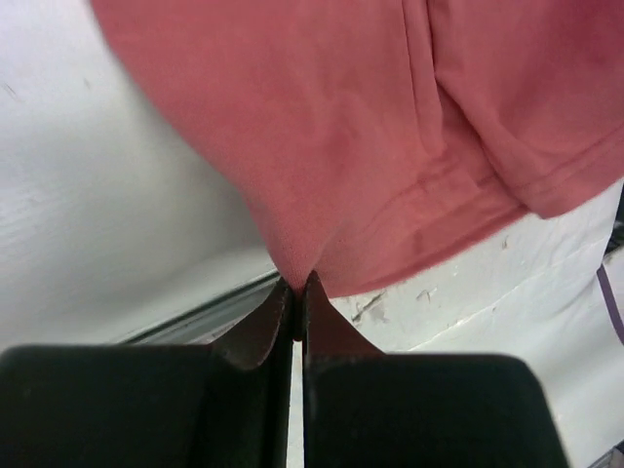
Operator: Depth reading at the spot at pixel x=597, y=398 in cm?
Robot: The camera is 45.5 cm from the spot at pixel x=597, y=398.
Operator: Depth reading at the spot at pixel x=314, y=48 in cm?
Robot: The camera is 15.6 cm from the spot at pixel x=314, y=48.
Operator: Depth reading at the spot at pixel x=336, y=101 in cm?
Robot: The camera is 16.6 cm from the spot at pixel x=336, y=101.
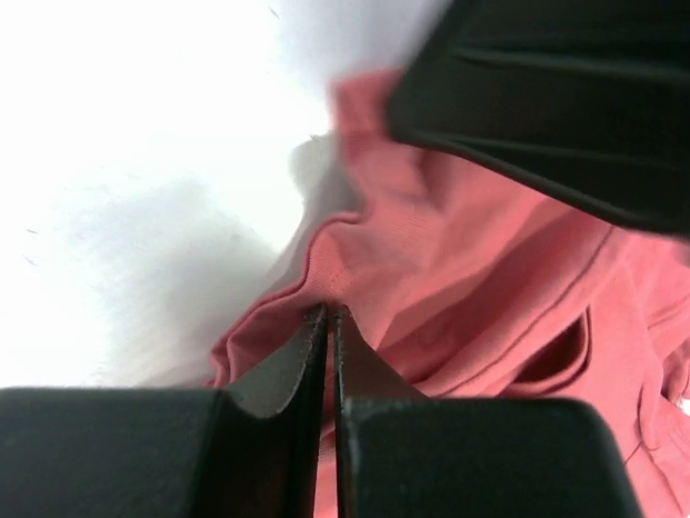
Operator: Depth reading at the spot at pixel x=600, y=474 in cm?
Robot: The camera is 3.0 cm from the spot at pixel x=600, y=474.
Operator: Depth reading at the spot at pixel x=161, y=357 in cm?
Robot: The camera is 13.0 cm from the spot at pixel x=161, y=357.
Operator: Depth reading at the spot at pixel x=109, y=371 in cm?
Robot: The camera is 12.5 cm from the spot at pixel x=109, y=371.
